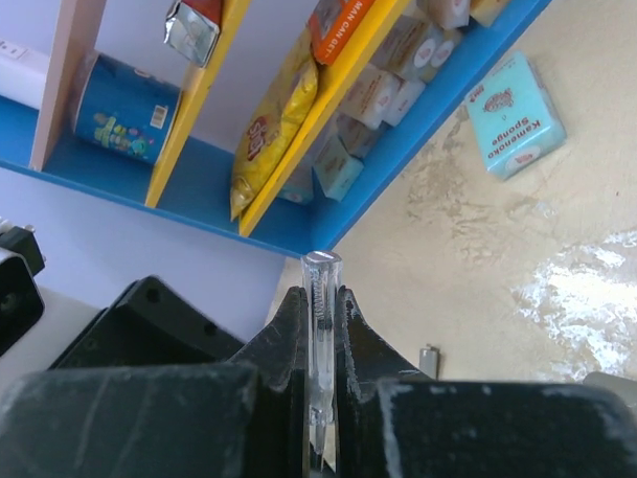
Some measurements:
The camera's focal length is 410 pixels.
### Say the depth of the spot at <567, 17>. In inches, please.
15.5

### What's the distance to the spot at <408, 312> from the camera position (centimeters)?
46.2

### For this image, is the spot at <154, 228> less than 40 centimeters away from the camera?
No

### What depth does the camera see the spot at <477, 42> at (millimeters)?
477

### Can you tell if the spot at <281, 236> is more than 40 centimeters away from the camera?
Yes

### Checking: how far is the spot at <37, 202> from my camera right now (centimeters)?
61.9

